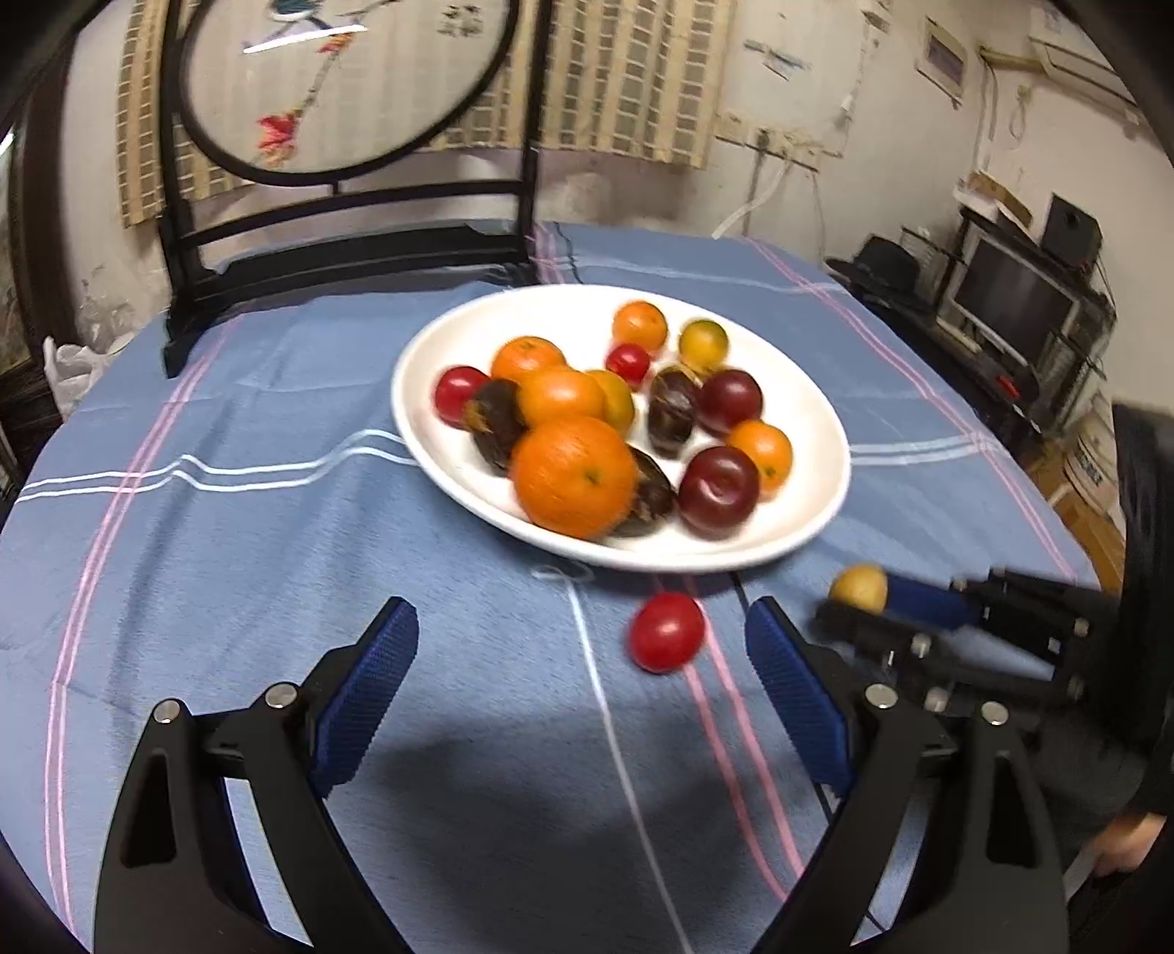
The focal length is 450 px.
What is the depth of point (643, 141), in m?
0.74
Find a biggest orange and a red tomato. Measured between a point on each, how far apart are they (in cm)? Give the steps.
Biggest orange: pixel (572, 472), depth ≈ 14.7 cm
Red tomato: pixel (666, 634), depth ≈ 15.0 cm
Offset across the image ≈ 6.5 cm
Depth offset = 15.0 − 14.7 = 0.3 cm
Total distance = √(offset across the image² + depth offset²) = √(6.5² + 0.3²) = 6.5 cm
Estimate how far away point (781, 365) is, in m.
0.29
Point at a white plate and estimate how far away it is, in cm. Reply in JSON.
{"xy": [572, 316], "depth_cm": 31.7}
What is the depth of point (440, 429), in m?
0.22
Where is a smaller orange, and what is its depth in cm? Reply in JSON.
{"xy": [756, 439], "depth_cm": 20.5}
